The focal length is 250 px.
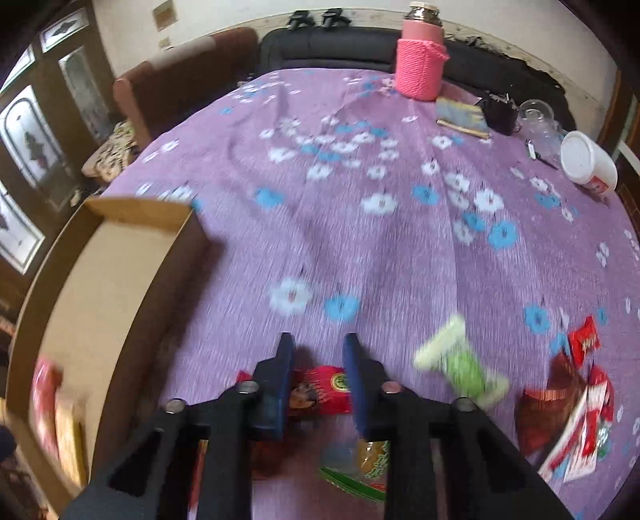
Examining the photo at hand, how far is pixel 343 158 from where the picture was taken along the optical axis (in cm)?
21.7

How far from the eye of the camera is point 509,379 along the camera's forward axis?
110 millimetres

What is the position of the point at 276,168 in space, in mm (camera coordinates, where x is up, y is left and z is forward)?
(100, 37, 212)

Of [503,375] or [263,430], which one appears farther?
[503,375]

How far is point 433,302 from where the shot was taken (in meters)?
0.140

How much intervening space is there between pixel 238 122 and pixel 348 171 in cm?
19.7

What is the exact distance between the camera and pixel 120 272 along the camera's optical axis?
0.171 m

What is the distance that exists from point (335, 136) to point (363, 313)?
8.01 inches

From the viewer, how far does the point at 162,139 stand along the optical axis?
0.944ft

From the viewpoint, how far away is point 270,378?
0.087 metres

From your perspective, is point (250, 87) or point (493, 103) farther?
point (250, 87)

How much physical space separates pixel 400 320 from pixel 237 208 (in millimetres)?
152

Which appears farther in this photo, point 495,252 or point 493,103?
point 493,103

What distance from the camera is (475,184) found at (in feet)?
0.584

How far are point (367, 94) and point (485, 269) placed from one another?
1.092 feet

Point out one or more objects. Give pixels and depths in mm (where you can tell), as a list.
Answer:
- pink bottle [420,64]
- snack wrappers [328,386]: 106 mm

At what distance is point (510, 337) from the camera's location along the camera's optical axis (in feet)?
0.401

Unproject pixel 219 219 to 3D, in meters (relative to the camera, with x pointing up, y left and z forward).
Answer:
(0.047, 0.080, 0.189)
